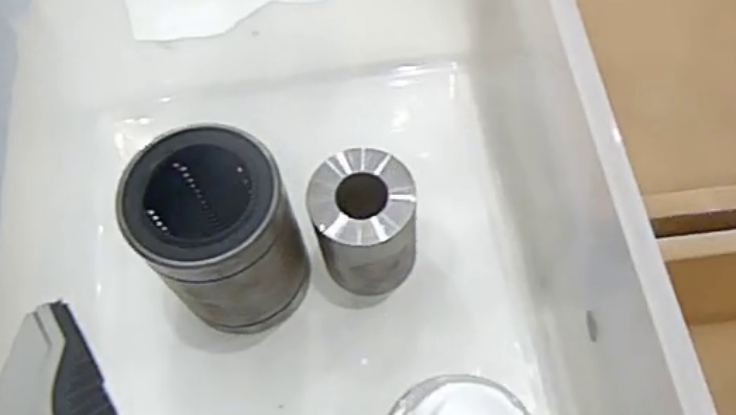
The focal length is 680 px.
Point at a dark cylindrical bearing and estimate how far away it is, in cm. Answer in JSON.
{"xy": [199, 202], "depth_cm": 24.7}
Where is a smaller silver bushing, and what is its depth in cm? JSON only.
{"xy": [363, 192], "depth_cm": 24.3}
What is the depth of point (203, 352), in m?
0.264
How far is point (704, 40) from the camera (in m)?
0.326
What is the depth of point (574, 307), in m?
0.238
